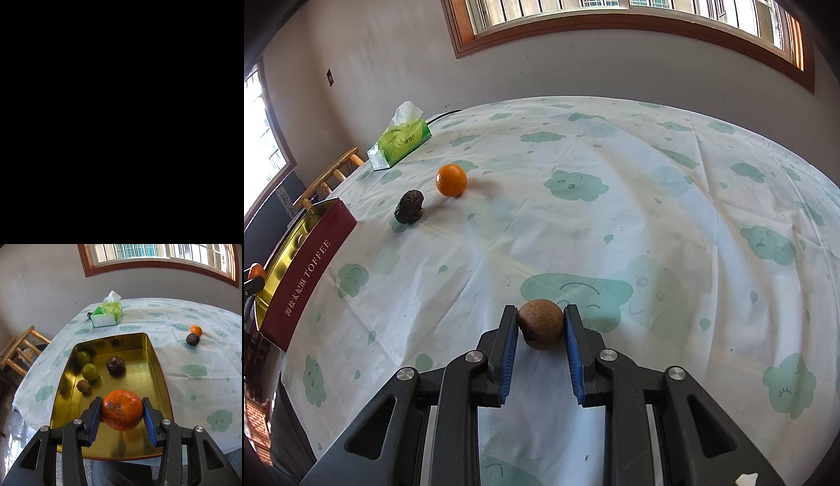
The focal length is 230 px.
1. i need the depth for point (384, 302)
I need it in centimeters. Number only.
15.6
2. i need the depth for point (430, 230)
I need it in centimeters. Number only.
20.4
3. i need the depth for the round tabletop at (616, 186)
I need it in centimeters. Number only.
19.5
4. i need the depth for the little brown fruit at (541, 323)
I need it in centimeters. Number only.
10.7
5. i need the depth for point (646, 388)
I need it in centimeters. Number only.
6.5
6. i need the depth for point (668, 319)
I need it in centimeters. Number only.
11.3
